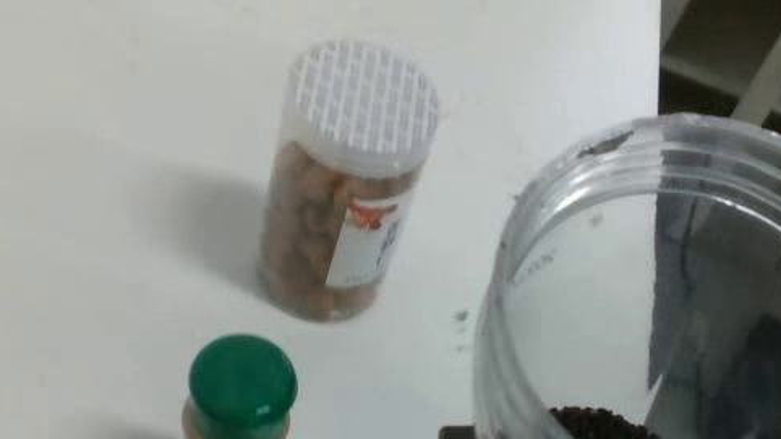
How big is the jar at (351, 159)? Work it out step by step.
Actual span ~ 13.0 cm
Endpoints: (319, 319), (374, 46)
Span in pixels = sqrt((374 - 319)**2 + (319 - 46)**2) = 278 px
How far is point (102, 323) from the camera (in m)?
0.440
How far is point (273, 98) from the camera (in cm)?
54.6
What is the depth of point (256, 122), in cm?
53.4
